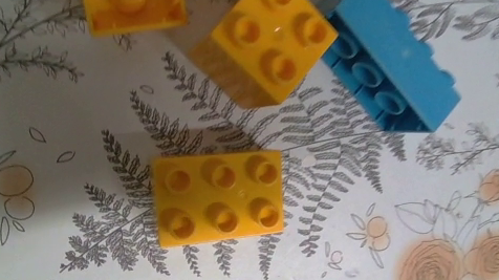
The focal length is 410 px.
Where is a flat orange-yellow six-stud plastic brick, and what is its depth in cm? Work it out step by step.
Pixel: (218, 197)
Edge pixels: (154, 202), (283, 194)
Span in pixels = sqrt((283 - 154)^2 + (202 - 194)^2) = 129 px
Physical span ≈ 4.8 cm
Depth = focal length * physical span / span in pixels = 410 * 4.8 / 129 = 15.3 cm
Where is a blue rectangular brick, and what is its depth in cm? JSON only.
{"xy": [390, 54], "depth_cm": 15.0}
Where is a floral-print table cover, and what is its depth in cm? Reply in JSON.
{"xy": [18, 232], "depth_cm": 14.7}
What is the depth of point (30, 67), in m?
0.143
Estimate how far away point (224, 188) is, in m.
0.145
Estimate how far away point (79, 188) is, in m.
0.152
